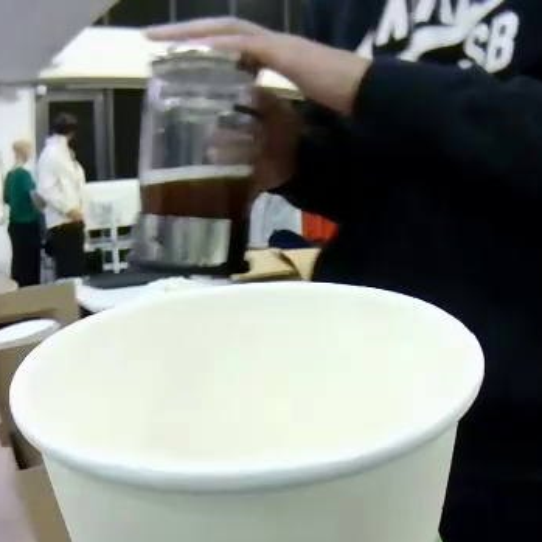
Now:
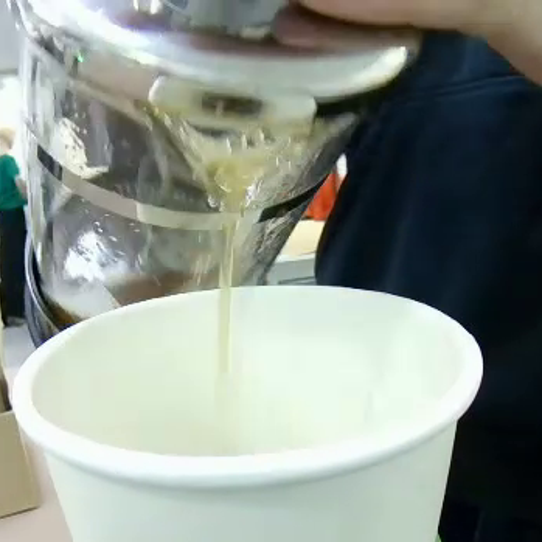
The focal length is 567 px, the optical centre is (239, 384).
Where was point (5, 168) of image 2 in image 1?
[20, 181]
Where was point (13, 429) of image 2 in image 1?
hidden
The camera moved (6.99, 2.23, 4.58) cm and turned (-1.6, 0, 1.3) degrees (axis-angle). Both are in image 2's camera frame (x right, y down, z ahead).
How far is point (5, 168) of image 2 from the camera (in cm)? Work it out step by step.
Match in image 1: (20, 181)
Lens distortion: too large to triangulate
Estimated depth ≈ 404.0 cm
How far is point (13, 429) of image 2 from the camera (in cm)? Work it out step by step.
Match in image 1: hidden, so can't triangulate
Estimated depth ≈ 43.4 cm
